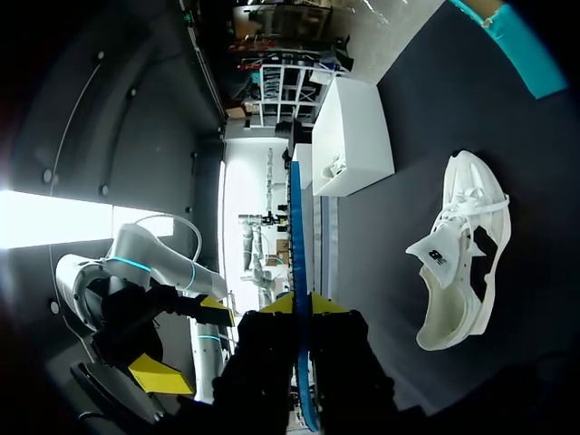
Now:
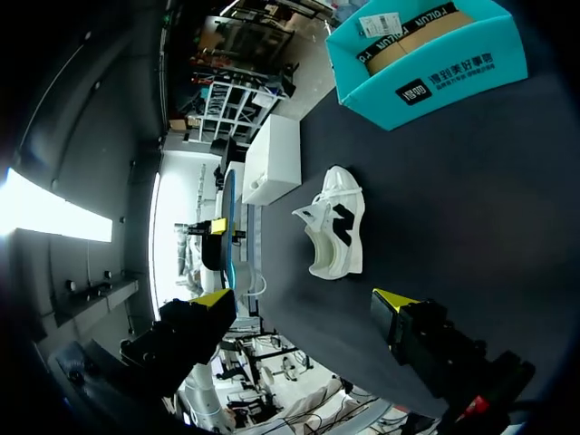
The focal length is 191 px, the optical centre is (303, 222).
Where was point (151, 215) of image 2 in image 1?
[219, 203]
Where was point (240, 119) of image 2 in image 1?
[301, 99]
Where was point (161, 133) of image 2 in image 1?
[220, 123]
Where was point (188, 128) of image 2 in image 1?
[247, 114]
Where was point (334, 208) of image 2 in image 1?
[474, 237]
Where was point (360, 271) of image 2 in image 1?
[483, 331]
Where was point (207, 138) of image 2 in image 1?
[270, 122]
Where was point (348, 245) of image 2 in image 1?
[481, 299]
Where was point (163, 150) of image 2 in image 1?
[225, 139]
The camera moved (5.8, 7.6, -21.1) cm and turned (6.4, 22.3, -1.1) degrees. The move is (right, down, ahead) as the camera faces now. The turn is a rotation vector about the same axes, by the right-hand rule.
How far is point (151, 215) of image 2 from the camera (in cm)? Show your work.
In image 1: (219, 203)
Lens distortion: too large to triangulate
Depth by eye ~ 363.1 cm
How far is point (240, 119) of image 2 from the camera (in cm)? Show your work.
In image 1: (301, 99)
Lens distortion: too large to triangulate
Depth by eye ~ 386.3 cm
